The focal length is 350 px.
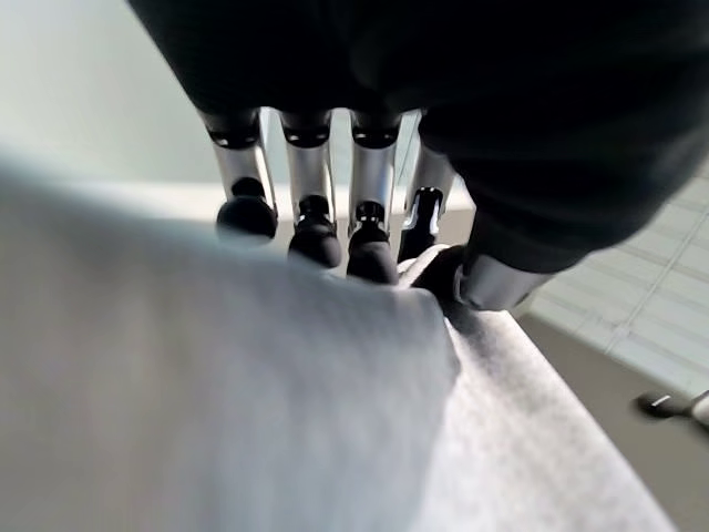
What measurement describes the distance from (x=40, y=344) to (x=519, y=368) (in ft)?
0.344

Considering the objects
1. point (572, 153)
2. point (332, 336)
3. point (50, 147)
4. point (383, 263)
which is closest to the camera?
point (572, 153)

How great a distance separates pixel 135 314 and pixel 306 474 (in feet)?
0.147

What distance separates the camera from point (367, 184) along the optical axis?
12.6cm

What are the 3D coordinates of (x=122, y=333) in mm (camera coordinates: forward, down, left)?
(65, 9, 45)

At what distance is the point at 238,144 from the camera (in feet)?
0.358

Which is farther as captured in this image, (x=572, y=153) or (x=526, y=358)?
(x=526, y=358)

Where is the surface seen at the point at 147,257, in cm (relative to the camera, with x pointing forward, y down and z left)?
(7.6, -0.6, 4.7)

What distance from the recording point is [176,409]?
0.059 meters

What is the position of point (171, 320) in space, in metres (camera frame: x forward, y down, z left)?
(0.069, 0.007, 0.038)

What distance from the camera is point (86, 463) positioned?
4.8cm

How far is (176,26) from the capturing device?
0.063m

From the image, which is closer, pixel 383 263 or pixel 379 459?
pixel 379 459

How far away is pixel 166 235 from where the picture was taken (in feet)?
0.251

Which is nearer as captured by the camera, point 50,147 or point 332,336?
point 332,336

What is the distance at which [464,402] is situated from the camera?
0.267 ft

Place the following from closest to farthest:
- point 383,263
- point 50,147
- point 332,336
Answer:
point 332,336 → point 383,263 → point 50,147

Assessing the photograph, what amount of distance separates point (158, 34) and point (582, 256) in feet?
0.320

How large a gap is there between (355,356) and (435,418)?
0.073ft

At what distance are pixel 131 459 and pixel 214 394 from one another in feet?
0.050

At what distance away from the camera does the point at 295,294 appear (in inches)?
3.18

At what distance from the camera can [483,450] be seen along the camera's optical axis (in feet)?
0.241

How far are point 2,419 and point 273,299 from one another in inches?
1.81
